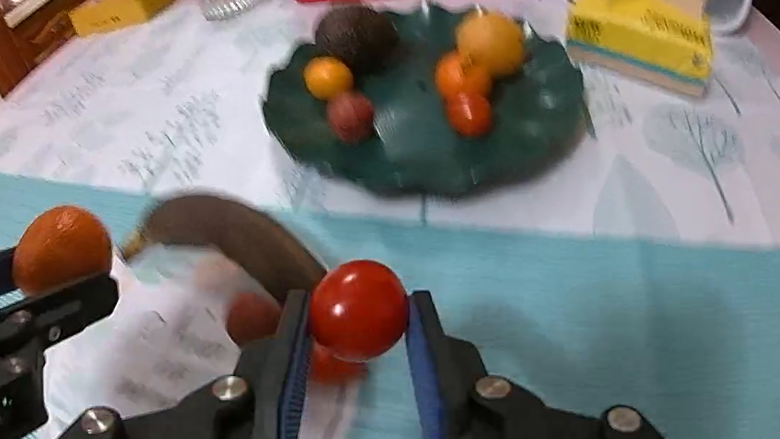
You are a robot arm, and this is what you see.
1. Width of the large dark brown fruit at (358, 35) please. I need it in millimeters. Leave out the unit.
62
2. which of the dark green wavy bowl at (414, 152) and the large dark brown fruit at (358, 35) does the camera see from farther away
large dark brown fruit
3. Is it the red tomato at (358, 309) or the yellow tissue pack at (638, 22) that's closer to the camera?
red tomato
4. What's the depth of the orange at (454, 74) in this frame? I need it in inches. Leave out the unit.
11.5
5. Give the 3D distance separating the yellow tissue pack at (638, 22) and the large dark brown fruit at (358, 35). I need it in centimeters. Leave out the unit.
23.6
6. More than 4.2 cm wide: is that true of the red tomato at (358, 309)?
No.
